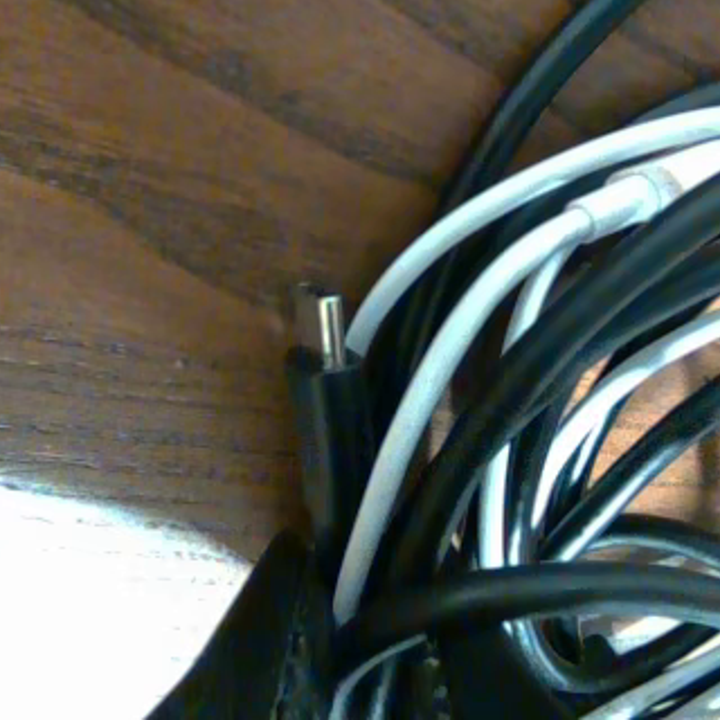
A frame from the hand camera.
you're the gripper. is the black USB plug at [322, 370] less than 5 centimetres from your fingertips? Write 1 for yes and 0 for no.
1
